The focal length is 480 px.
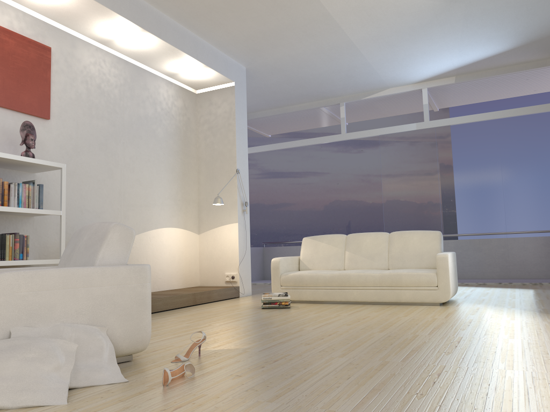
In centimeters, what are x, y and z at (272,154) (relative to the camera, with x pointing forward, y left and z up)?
(1390, 9, 150)

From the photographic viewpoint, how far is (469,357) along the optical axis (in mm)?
2706

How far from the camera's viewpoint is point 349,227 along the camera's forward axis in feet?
46.6

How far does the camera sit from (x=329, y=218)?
14091mm

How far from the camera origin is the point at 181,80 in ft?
23.3

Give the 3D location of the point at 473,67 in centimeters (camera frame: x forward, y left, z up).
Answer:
(786, -328, 229)

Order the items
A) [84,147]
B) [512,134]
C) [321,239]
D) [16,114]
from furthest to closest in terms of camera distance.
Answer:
[512,134]
[321,239]
[84,147]
[16,114]

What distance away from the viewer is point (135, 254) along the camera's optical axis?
6.07 metres

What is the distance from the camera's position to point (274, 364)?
267 centimetres

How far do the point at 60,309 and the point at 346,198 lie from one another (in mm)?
12240

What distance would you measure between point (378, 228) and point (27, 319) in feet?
42.0

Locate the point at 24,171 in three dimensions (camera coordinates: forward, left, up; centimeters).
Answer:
(477, 251, 34)

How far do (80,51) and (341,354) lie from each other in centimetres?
461

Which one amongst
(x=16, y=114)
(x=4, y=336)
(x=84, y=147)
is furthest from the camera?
(x=84, y=147)

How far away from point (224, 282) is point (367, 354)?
440 centimetres

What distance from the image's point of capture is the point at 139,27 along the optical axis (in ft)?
17.8

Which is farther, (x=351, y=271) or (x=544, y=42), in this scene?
(x=544, y=42)

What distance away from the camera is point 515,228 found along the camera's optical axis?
7693 mm

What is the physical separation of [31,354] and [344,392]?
144 cm

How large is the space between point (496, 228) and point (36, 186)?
22.2 feet

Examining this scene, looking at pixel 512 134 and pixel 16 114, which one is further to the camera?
pixel 512 134

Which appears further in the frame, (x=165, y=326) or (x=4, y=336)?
(x=165, y=326)

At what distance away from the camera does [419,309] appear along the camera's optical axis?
4.93 m
